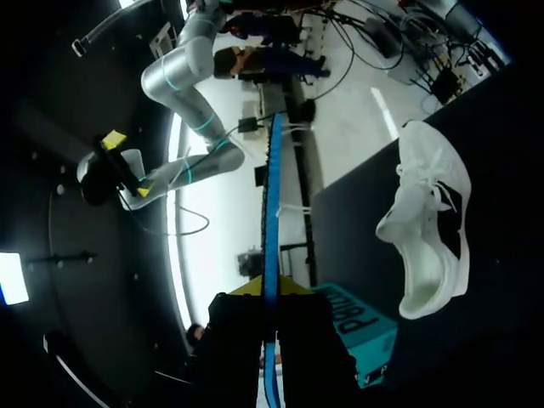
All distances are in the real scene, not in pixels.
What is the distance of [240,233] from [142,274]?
201.7cm

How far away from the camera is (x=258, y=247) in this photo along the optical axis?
3.08m

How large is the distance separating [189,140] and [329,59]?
300.9 centimetres

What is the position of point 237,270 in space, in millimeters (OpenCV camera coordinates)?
(-598, 1100, 3001)

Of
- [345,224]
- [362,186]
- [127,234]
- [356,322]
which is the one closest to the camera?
[356,322]

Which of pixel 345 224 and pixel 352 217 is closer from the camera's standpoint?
pixel 352 217

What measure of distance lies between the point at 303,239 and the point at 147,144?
3.61 m

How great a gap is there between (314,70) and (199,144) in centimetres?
255.2

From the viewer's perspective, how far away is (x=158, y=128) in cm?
296.1

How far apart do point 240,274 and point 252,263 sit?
0.888 ft

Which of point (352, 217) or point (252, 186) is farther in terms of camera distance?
point (252, 186)

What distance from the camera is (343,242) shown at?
57.5cm

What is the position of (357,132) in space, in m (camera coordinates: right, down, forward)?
(0.884, -0.784, 1.579)

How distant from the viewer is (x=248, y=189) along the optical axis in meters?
3.20

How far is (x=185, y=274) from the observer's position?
2.96 metres

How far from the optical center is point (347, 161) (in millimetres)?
1881

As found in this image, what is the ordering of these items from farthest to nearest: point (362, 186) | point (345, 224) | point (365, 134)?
point (365, 134) > point (345, 224) > point (362, 186)

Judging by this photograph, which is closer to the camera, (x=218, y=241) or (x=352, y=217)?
(x=352, y=217)

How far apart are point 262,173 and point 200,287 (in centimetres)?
237.5

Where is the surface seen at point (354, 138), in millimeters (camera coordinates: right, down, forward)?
(878, -731, 1648)

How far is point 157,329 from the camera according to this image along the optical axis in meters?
2.32

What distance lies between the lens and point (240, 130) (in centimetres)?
298.5

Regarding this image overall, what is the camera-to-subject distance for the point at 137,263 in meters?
2.38
